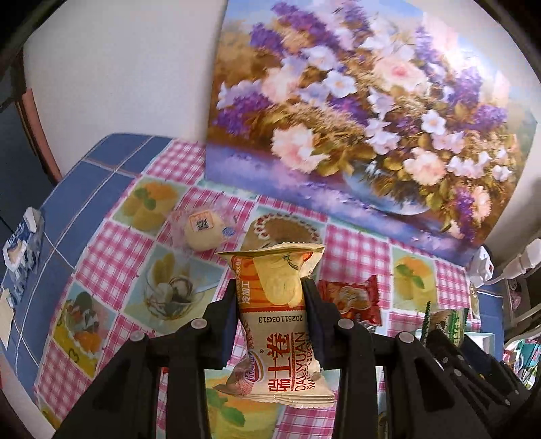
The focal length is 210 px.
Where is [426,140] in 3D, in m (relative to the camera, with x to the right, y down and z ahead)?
(0.232, -0.135, 0.218)

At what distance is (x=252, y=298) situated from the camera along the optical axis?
94 mm

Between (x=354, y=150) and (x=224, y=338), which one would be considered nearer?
(x=224, y=338)

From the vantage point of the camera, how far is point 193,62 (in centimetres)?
30.0

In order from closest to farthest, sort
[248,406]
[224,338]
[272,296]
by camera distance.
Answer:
1. [224,338]
2. [272,296]
3. [248,406]

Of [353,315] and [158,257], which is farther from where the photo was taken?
[158,257]

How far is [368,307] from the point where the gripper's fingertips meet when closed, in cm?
15.7

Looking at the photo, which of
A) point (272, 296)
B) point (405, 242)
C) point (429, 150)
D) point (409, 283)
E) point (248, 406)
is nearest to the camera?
point (272, 296)

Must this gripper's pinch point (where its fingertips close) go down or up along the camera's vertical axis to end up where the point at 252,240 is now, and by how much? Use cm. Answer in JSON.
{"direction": "up", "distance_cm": 2.2}

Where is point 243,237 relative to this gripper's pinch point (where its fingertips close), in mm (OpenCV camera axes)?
(-39, -26, 177)

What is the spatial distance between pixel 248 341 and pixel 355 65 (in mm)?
316

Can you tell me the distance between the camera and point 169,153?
40.7 cm

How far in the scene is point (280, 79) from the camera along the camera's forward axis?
0.231m

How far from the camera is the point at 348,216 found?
0.336 m

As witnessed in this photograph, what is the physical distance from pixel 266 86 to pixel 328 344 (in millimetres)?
305

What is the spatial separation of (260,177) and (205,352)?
304mm

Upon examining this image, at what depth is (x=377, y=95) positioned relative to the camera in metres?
0.208

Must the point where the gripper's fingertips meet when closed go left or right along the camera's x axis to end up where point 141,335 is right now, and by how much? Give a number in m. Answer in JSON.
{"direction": "left", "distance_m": 0.049}

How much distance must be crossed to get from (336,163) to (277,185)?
0.344 ft

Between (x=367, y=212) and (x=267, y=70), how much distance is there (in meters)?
0.272

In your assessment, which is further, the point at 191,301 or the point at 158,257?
the point at 158,257

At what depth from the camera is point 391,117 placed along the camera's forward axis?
22.0cm

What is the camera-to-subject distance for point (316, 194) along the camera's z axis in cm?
32.9

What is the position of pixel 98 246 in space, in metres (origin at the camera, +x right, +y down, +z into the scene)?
(-0.292, 0.025, 0.264)

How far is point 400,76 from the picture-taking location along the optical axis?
0.582ft

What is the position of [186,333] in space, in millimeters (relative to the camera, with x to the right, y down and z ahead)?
(-32, 39, 68)

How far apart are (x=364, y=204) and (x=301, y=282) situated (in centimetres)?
26.3
